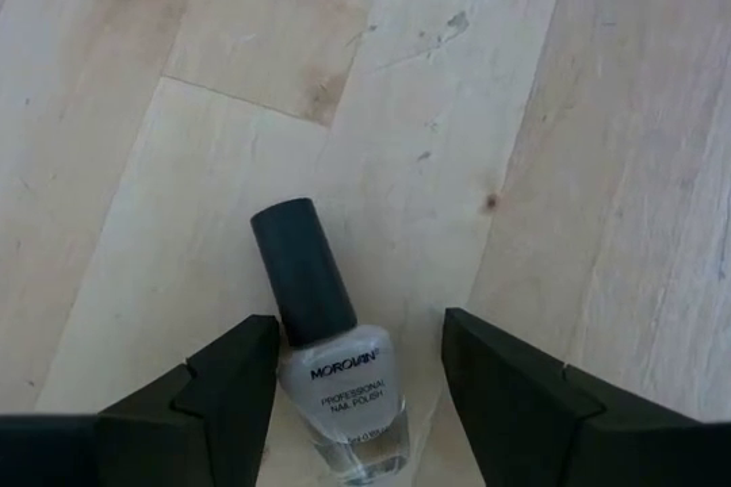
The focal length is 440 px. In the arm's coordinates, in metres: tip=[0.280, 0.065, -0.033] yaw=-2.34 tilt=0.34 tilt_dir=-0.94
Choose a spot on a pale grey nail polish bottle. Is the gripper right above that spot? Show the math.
Pale grey nail polish bottle: pixel (341, 386)
Going straight down, the gripper lands at: (358, 324)
Offset right in the image ≈ -0.006 m
Offset up in the image ≈ -0.008 m
Image right, in the arm's axes = (cos(yaw), sin(yaw)) = (cos(-2.34), sin(-2.34)) = (-0.696, -0.718)
Image up, in the arm's axes = (-sin(yaw), cos(yaw)) = (0.718, -0.696)
Move = offset right × image right + offset up × image up = -0.006 × (-0.696, -0.718) + (-0.008) × (0.718, -0.696) = (-0.002, 0.010) m
New position = tip + move = (0.280, 0.065) + (-0.002, 0.010) = (0.278, 0.075) m
Distance to move = √((-0.002)² + 0.010²) = 0.010 m
Lined up (within 0.02 m)? 0.010 < 0.02, so yes
